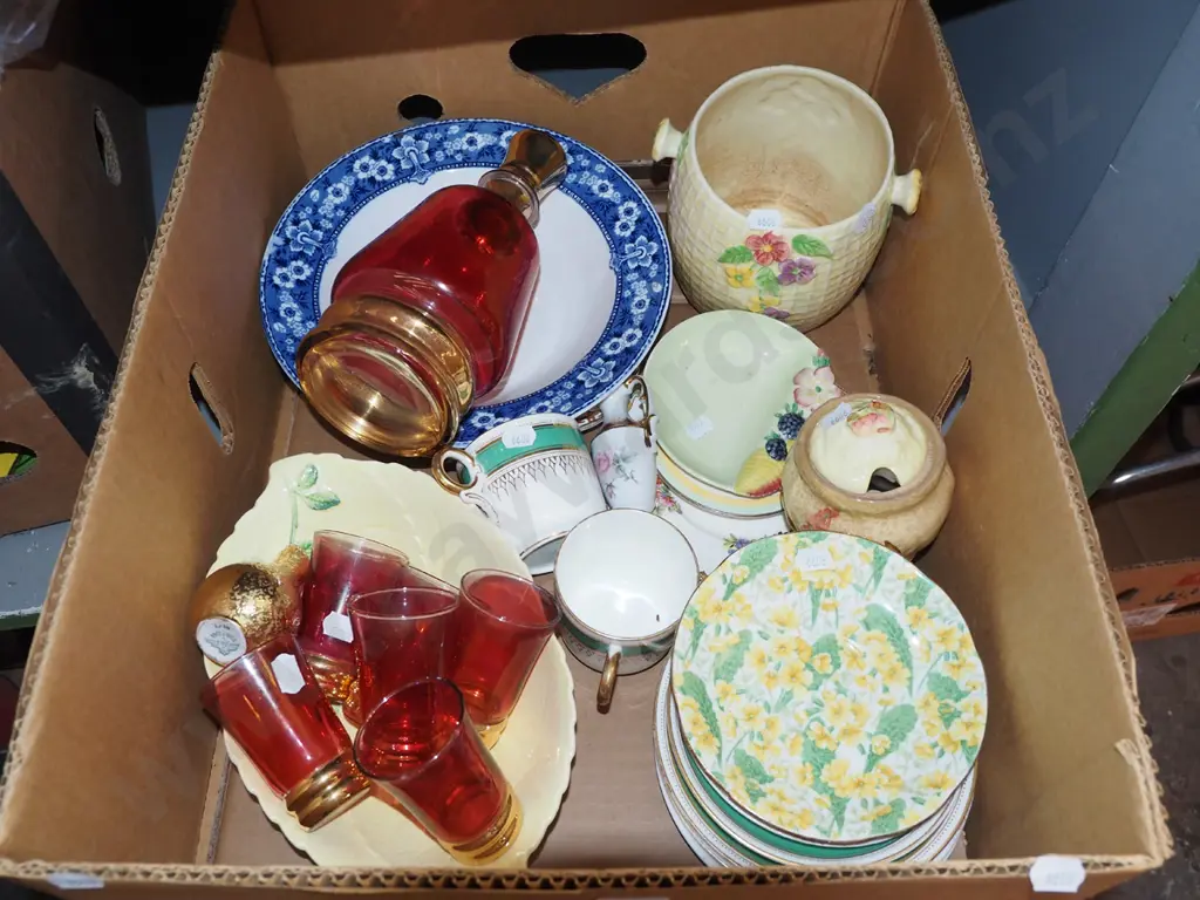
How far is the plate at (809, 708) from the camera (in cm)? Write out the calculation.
Edge pixels: (672, 690), (987, 690)
True size ≈ 16.5 cm
Size in the image = 987 − 672 = 315 px
Focal length ≈ 1040 px
Depth = focal length × true size ÷ size in the image = 1040 × 16.5 ÷ 315 = 54.5 cm
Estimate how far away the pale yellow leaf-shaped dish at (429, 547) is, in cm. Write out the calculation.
Edge pixels: (393, 463), (393, 869)
True size ≈ 21.8 cm
Size in the image = 869 − 463 = 406 px
Depth = focal length × true size ÷ size in the image = 1040 × 21.8 ÷ 406 = 55.8 cm
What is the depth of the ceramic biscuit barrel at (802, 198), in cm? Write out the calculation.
Edge pixels: (667, 195), (921, 195)
True size ≈ 16.2 cm
Size in the image = 921 − 667 = 254 px
Depth = focal length × true size ÷ size in the image = 1040 × 16.2 ÷ 254 = 66.3 cm
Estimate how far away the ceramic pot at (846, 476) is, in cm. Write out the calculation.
Edge pixels: (781, 479), (956, 479)
True size ≈ 10.3 cm
Size in the image = 956 − 781 = 175 px
Depth = focal length × true size ÷ size in the image = 1040 × 10.3 ÷ 175 = 61.2 cm
